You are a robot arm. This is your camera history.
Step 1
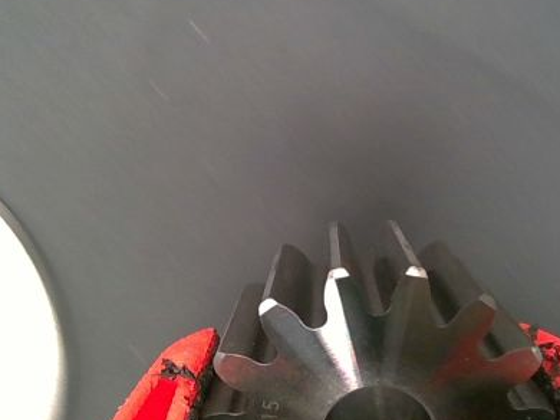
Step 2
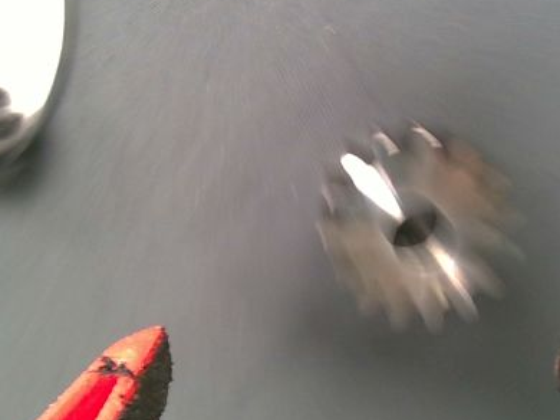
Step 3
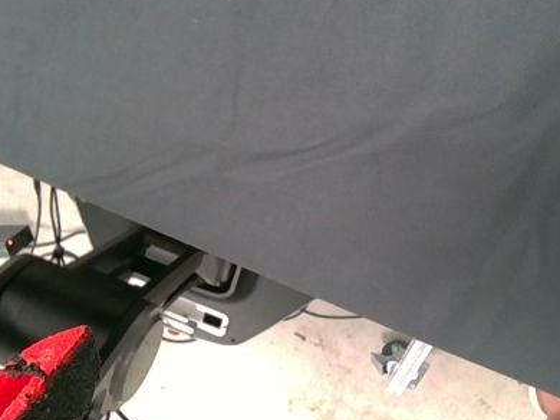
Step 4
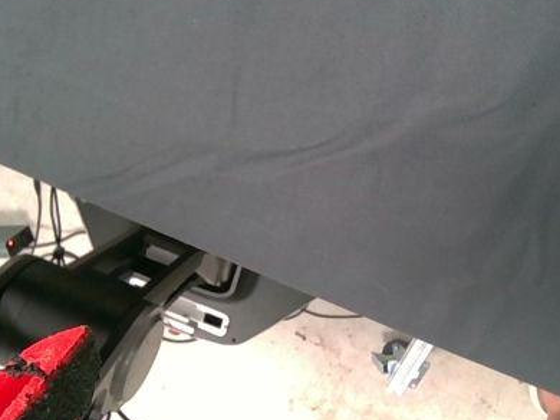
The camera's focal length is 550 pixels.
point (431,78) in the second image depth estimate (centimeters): 15.9
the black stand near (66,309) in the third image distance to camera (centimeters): 60.0
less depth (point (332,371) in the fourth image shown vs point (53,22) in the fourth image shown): point (53,22) in the fourth image shown
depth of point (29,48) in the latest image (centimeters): 29.6
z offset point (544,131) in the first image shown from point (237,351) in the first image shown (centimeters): 8.3
